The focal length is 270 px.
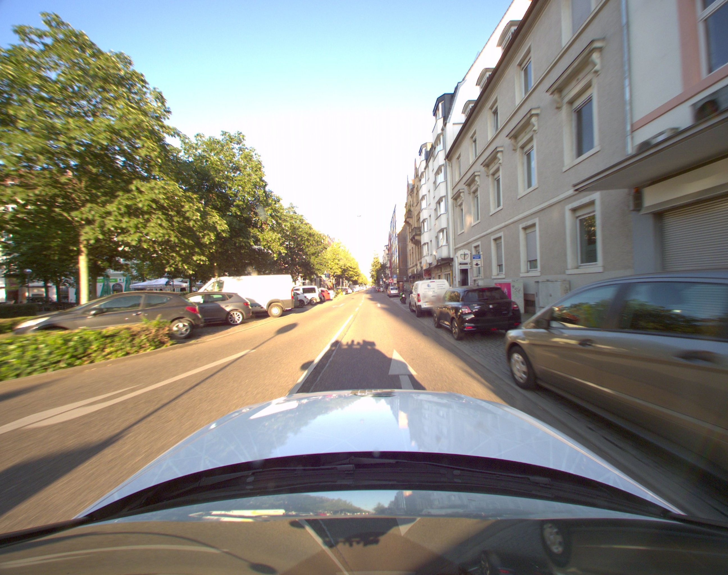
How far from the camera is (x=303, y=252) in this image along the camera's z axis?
32457 millimetres

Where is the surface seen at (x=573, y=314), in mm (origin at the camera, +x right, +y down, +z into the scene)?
(2505, 347, 3343)

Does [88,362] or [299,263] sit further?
[299,263]

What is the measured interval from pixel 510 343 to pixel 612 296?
1.95m

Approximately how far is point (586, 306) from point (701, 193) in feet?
16.1

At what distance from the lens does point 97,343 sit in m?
5.70

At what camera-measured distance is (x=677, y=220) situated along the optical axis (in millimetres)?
6058

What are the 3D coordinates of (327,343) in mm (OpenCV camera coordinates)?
(-1172, 1584, 7588)

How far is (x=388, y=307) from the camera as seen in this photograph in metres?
20.5

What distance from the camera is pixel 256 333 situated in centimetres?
959

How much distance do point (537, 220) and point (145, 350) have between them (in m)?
13.5

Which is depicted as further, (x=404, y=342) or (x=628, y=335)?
(x=404, y=342)

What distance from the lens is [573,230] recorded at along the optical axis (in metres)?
9.15

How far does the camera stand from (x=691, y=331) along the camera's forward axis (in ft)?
6.56

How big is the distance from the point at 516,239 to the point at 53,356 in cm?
1514

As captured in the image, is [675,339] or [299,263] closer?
[675,339]

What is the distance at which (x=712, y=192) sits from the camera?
5088mm

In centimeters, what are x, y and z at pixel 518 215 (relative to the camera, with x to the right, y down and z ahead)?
(673, -313, 1224)

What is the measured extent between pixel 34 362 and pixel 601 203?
13.6m

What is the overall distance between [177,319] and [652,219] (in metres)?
13.0

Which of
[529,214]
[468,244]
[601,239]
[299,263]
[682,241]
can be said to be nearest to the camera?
[682,241]

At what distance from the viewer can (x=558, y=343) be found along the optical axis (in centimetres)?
310

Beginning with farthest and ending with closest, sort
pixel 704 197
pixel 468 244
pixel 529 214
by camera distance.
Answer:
pixel 468 244 > pixel 529 214 > pixel 704 197
